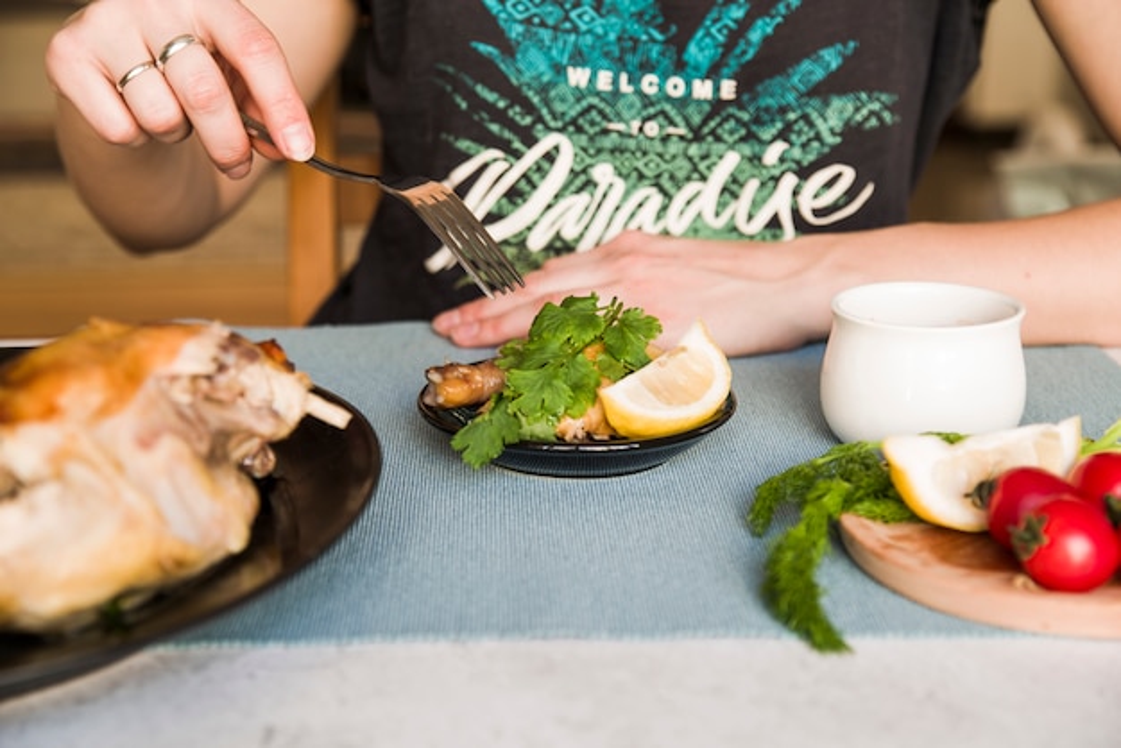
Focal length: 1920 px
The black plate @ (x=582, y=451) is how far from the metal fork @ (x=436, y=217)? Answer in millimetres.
169 millimetres.
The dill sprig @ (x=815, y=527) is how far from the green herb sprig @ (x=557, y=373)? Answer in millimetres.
130 millimetres.
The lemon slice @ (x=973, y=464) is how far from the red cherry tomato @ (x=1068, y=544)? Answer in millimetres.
71 millimetres.
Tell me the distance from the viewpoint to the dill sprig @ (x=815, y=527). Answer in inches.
27.4 inches.
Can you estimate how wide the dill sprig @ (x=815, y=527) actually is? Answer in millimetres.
60 millimetres.
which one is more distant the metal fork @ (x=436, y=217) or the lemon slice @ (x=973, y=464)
The metal fork.
